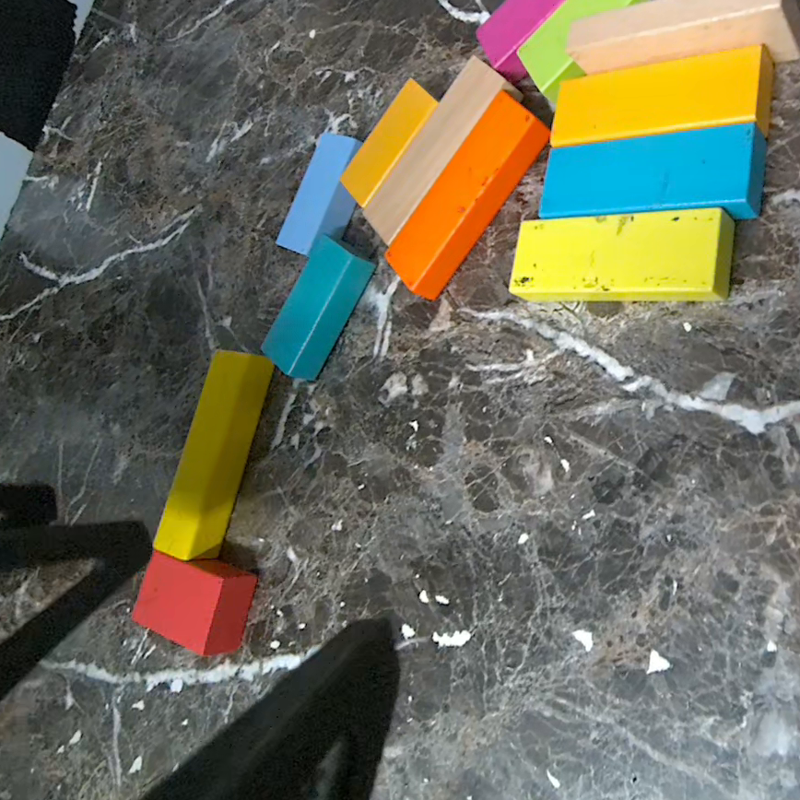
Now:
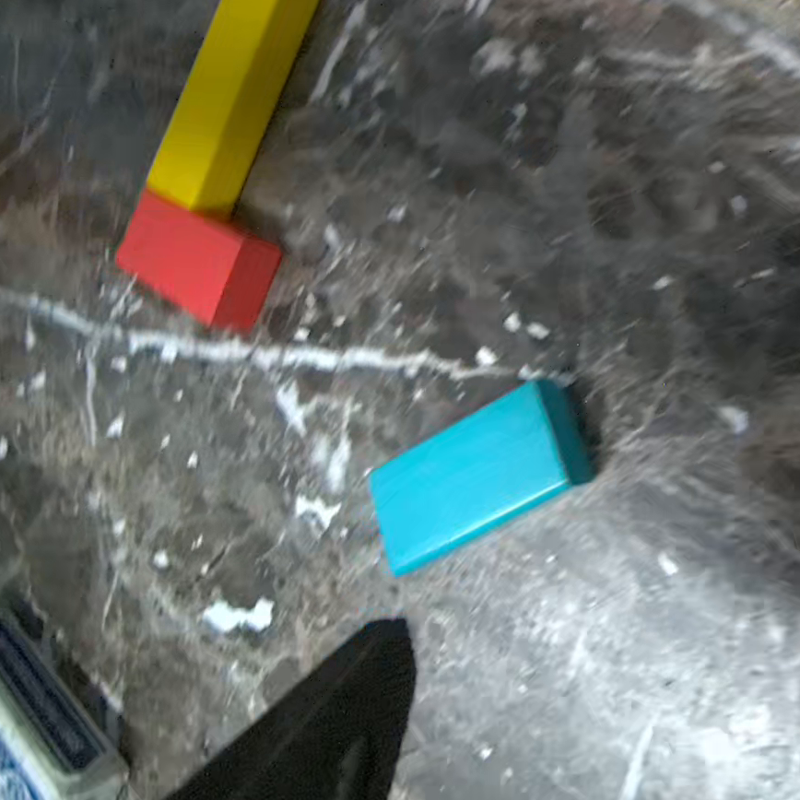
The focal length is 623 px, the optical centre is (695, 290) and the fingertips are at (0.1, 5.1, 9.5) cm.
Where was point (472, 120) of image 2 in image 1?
[383, 439]
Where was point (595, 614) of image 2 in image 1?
out of view
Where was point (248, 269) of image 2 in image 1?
[231, 598]
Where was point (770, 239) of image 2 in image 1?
[588, 487]
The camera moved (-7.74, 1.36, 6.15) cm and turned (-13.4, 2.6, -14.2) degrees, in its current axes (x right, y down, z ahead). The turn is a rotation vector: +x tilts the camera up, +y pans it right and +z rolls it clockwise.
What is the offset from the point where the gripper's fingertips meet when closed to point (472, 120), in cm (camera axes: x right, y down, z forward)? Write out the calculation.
Match in image 1: (383, 439)
Lens distortion: small
With the camera's turn undone = (383, 439) rotated by (13.4, -2.6, 14.2) degrees = (342, 209)
Parallax in x = 342 - 472 = -130 px
Pixels from centre = 342 - 695 = -353 px
Depth = (focal length * move right - pixels from centre * move ahead) / parallax = (623 * (-7.74) - (-353) * 6.15) / (-130) = (-4822.02 - (-2170.95)) / (-130) = -2651.07 / (-130) = 20.4 cm
Right of the camera ~ -7.3 cm
Down from the camera ~ -5.2 cm
Offset = (right, down, depth) - fingertips = (-7.3, -5.2, 20.4) - (0.1, 5.1, 9.5) = (-7.4, -10.3, 10.9) cm
Between the fingers? no
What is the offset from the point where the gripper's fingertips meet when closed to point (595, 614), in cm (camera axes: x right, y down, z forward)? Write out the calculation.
Match in image 1: out of view, so can't triangulate
Depth ~ 16.8 cm
Right of the camera ~ -2.7 cm
Down from the camera ~ 8.1 cm
Offset = (right, down, depth) - fingertips = (-2.7, 8.1, 16.8) - (0.1, 5.1, 9.5) = (-2.8, 3.0, 7.3) cm
Between the fingers? no
